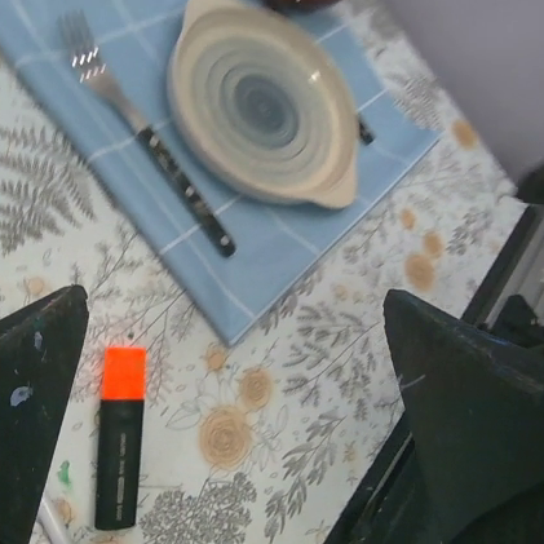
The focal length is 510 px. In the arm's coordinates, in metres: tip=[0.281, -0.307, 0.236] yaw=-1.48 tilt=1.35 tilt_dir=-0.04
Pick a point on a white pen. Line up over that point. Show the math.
White pen: pixel (49, 518)
Spot straight below the gripper: (75, 391)
Gap right in the picture ~ -0.005 m
Gap up in the picture ~ -0.071 m
Picture right, in the arm's axes = (cos(yaw), sin(yaw)) = (cos(-1.48), sin(-1.48)) = (0.091, -0.996)
Picture up, in the arm's axes = (-sin(yaw), cos(yaw)) = (0.996, 0.091)
Move = gap right * picture right + gap up * picture up = -0.005 * (0.091, -0.996) + (-0.071) * (0.996, 0.091) = (-0.071, -0.001) m
New position = tip + move = (0.281, -0.307) + (-0.071, -0.001) = (0.210, -0.308) m
Length of the move = sqrt((-0.071)**2 + (-0.001)**2) = 0.071 m
Lined up before moving (within 0.02 m)? 0.071 >= 0.02, so no
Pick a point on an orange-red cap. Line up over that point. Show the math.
Orange-red cap: pixel (124, 366)
Spot straight below the gripper: (75, 391)
Gap right in the picture ~ 0.025 m
Gap up in the picture ~ 0.015 m
Picture right, in the arm's axes = (cos(yaw), sin(yaw)) = (cos(-1.48), sin(-1.48)) = (0.091, -0.996)
Picture up, in the arm's axes = (-sin(yaw), cos(yaw)) = (0.996, 0.091)
Move = gap right * picture right + gap up * picture up = 0.025 * (0.091, -0.996) + 0.015 * (0.996, 0.091) = (0.017, -0.024) m
New position = tip + move = (0.281, -0.307) + (0.017, -0.024) = (0.298, -0.331) m
Length of the move = sqrt(0.017**2 + (-0.024)**2) = 0.029 m
Lined up before moving (within 0.02 m)? 0.029 >= 0.02, so no
